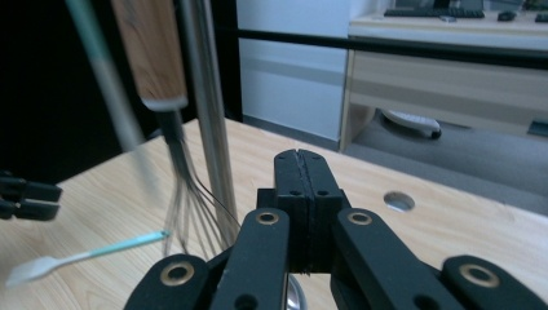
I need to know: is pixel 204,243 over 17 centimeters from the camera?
yes
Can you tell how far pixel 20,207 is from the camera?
34.0 centimeters
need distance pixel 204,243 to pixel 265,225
37.2 centimeters
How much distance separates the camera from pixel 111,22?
132.6 centimeters
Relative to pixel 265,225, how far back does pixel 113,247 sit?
33.4 centimeters
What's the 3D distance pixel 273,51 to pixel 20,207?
153.5 centimeters
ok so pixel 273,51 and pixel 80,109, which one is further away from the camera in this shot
pixel 273,51
